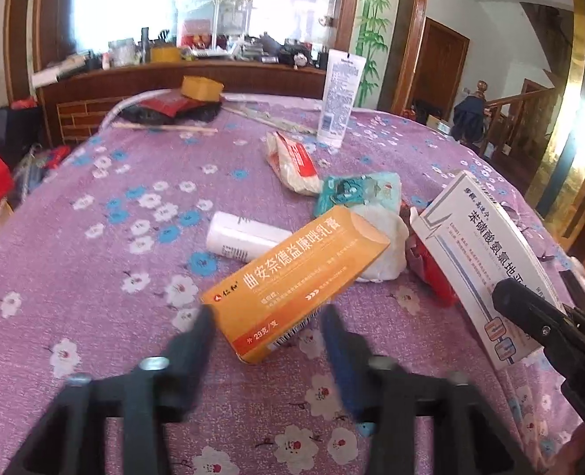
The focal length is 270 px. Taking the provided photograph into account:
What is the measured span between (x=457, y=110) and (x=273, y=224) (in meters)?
3.003

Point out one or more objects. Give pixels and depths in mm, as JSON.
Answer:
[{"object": "orange medicine box", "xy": [293, 283], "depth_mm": 125}, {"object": "white bottle", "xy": [241, 239], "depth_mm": 175}, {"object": "white carton", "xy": [486, 266], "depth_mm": 121}, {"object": "purple flowered tablecloth", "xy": [87, 309], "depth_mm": 138}]

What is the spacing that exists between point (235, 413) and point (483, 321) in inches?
5.68

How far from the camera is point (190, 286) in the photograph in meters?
0.174

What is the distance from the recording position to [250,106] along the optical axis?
536mm

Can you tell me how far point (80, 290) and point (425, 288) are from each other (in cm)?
27.4

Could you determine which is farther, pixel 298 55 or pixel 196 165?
pixel 298 55

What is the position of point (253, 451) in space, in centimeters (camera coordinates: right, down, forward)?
(-1.7, 10.6, 10.2)

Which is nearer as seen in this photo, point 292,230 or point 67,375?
point 67,375

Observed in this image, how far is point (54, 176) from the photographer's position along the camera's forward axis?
9.44 inches

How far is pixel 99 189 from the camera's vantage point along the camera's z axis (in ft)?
0.796

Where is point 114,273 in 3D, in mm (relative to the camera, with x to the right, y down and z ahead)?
(-131, 26, 167)

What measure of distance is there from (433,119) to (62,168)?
387.2cm

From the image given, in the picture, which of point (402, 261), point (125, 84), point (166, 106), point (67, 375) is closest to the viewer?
point (67, 375)

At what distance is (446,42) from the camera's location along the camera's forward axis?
3093 millimetres

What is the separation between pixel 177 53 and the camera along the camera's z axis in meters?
0.665

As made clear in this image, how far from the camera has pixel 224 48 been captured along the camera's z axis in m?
0.770

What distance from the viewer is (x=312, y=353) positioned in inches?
5.99
